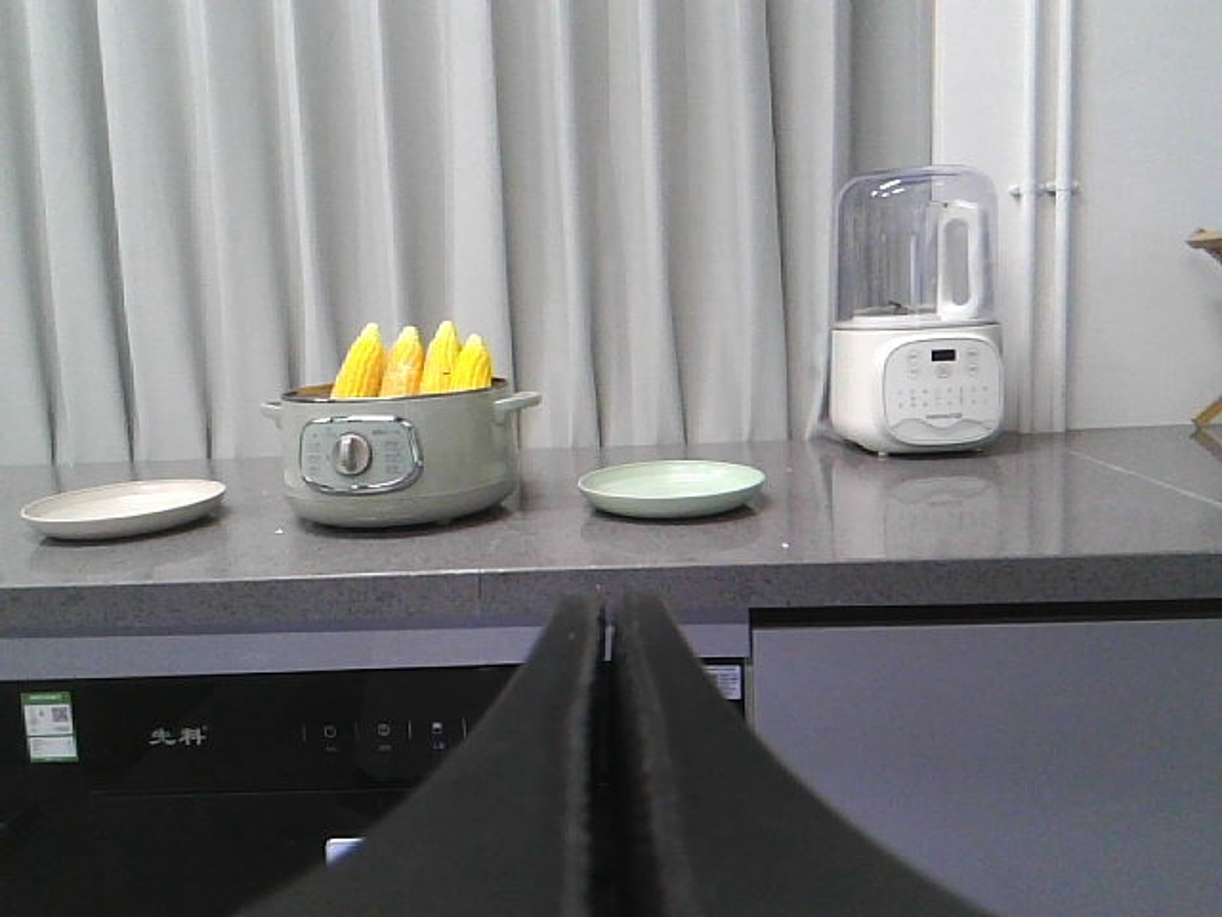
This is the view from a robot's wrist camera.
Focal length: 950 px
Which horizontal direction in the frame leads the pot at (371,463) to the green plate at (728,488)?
Right.
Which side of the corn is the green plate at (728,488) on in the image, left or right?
Right.
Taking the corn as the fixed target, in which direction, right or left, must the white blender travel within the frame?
Left.
